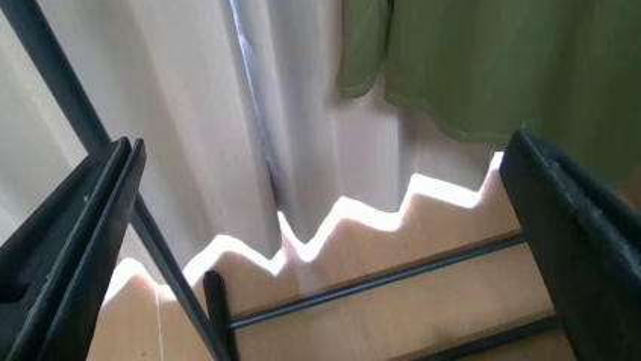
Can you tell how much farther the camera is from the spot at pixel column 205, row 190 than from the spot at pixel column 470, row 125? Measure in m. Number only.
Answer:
0.205
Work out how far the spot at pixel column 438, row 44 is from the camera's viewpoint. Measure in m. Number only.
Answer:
0.575
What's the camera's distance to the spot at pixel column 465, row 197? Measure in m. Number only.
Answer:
1.057
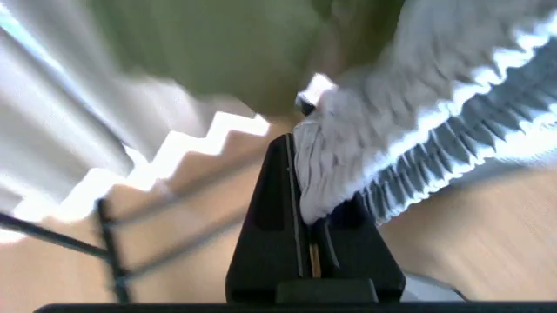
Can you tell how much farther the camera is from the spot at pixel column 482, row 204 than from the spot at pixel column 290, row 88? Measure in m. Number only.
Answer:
0.385
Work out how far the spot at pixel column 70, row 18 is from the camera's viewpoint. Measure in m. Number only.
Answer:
0.482
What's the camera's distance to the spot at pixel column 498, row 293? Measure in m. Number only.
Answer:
0.742
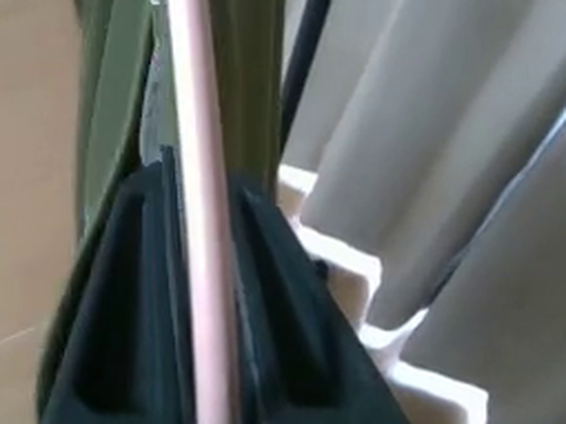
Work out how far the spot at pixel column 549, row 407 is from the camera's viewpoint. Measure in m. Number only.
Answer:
1.034
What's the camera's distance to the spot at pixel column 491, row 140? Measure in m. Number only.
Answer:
0.871
